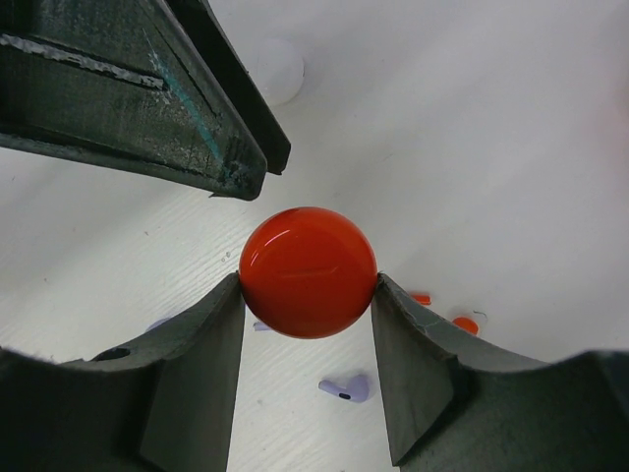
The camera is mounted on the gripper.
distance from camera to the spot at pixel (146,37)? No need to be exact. 9 centimeters
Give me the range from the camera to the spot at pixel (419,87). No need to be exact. 27 centimeters
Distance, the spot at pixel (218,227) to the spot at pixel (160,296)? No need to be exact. 7 centimeters
